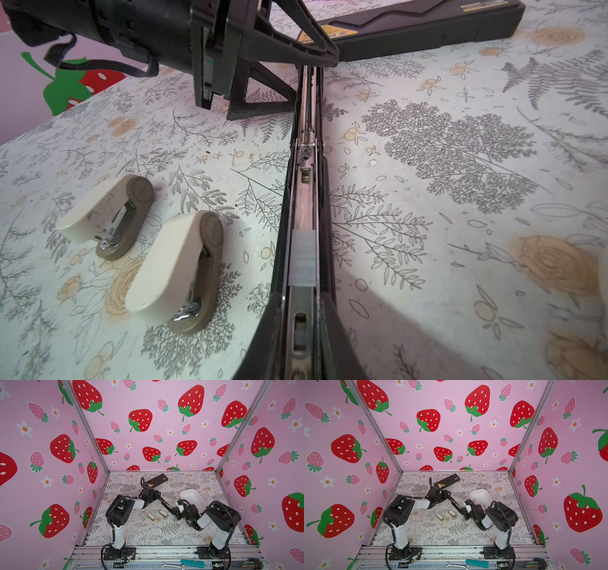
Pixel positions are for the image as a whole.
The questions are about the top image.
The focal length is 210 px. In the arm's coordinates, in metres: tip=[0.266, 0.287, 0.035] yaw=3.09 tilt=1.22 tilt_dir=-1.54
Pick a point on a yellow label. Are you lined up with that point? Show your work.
Yellow label: at (340, 30)
Going straight down, the gripper lands at: (297, 305)
Offset right in the image ≈ 0.060 m
Offset up in the image ≈ 0.300 m
Image right, in the arm's axes = (cos(yaw), sin(yaw)) = (cos(3.09), sin(3.09)) = (-0.999, 0.052)
Image up, in the arm's axes = (-sin(yaw), cos(yaw)) = (-0.052, -0.999)
Move = offset right * image right + offset up * image up = 0.060 * (-0.999, 0.052) + 0.300 * (-0.052, -0.999) = (-0.076, -0.297) m
Target = tip + move = (0.266, 0.287) + (-0.076, -0.297) = (0.190, -0.010) m
Length of the move = sqrt((-0.076)^2 + (-0.297)^2) = 0.307 m
Lined up (within 0.02 m)? 0.307 >= 0.02, so no
